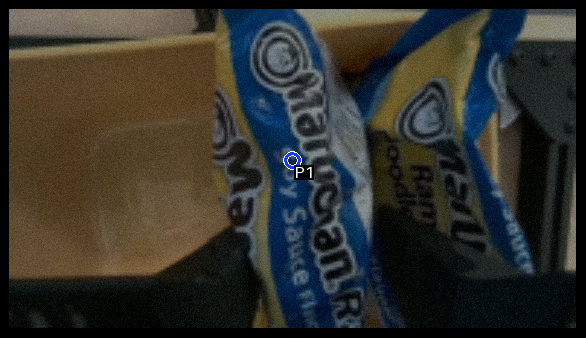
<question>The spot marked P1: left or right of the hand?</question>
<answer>left</answer>
